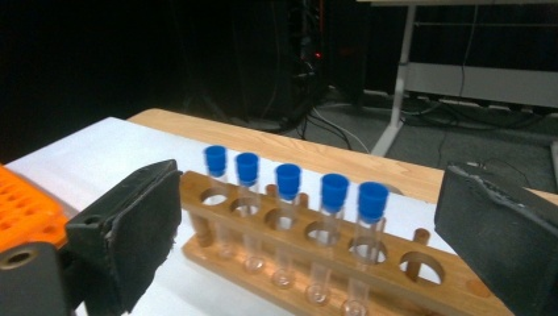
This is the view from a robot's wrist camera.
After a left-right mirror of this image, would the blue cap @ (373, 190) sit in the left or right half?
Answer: left
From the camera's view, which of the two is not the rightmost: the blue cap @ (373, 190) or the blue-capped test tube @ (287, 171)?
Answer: the blue-capped test tube
